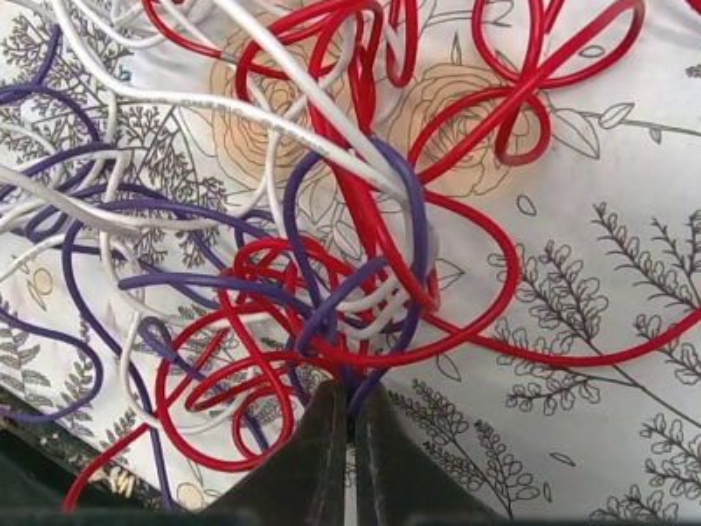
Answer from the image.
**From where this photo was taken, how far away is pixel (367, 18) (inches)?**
5.5

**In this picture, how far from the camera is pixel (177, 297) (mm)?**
172

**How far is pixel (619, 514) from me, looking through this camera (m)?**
0.130

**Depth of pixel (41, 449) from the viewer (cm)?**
22.3

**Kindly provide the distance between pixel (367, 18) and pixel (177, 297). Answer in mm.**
81

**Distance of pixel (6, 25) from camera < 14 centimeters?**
no

